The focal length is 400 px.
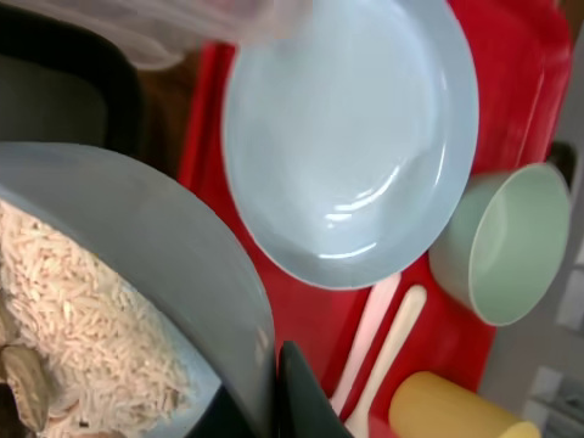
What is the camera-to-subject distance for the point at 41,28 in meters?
0.136

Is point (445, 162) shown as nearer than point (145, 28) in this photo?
No

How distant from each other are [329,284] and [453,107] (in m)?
0.146

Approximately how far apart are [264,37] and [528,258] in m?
0.276

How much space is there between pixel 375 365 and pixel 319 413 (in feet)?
0.859

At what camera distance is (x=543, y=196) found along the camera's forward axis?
1.030 ft

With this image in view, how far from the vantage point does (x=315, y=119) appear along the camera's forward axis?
0.756 ft

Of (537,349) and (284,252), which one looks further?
(537,349)

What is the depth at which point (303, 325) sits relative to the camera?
262 mm

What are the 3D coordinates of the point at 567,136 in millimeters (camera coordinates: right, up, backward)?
(235, 70, -344)

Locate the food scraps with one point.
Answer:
(44, 303)

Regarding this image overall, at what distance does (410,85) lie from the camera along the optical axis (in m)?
0.261

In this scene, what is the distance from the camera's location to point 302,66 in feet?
0.718

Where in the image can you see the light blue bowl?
(153, 231)

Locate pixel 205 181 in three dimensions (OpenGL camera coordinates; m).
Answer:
(-0.045, 0.019, -0.204)

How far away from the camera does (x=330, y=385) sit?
0.286 meters

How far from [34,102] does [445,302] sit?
315 millimetres

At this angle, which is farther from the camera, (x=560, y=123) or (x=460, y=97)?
(x=560, y=123)

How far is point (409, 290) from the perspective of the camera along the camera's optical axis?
0.303 meters
